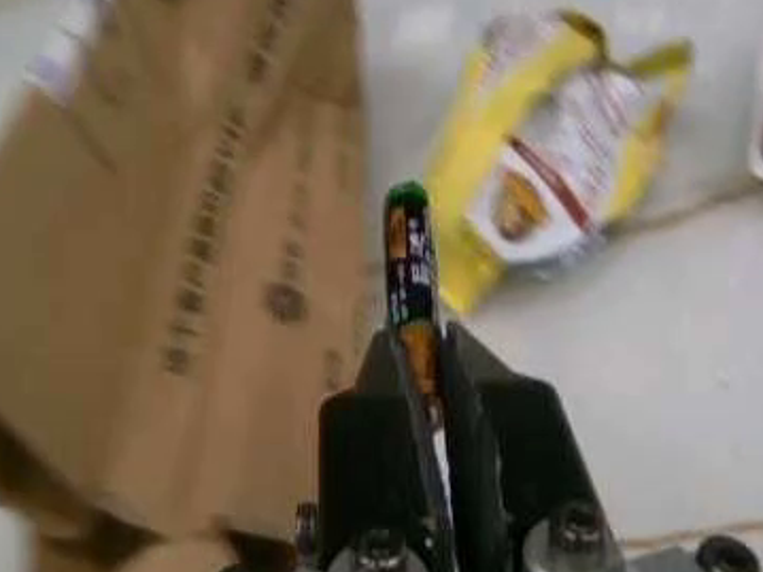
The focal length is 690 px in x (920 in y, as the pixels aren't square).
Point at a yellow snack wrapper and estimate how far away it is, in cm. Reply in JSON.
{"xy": [555, 126], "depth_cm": 20.9}
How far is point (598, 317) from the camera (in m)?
0.199
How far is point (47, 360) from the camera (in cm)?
15.3
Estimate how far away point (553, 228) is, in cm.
20.1
